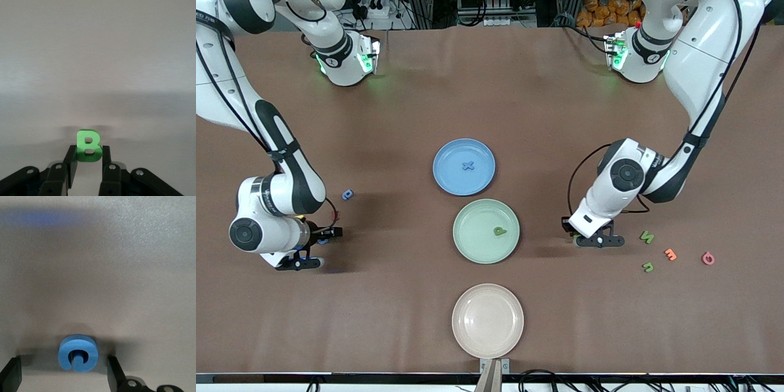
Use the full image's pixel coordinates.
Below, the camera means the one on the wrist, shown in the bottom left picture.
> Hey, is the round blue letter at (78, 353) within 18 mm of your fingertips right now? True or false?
False
